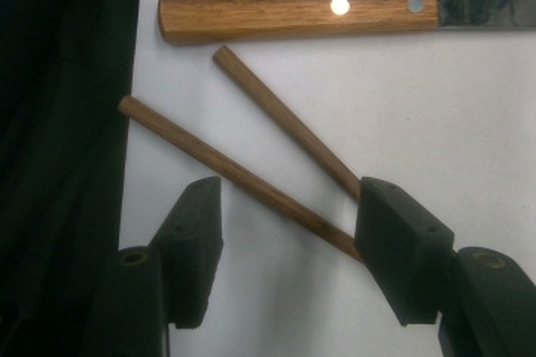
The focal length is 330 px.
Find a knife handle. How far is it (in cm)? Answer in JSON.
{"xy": [198, 21], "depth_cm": 10.7}
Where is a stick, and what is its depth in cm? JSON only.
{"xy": [227, 58], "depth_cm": 11.4}
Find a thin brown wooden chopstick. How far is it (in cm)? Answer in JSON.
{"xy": [131, 107], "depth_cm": 11.1}
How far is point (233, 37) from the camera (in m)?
0.113
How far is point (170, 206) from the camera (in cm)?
11.8
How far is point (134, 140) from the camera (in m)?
0.116
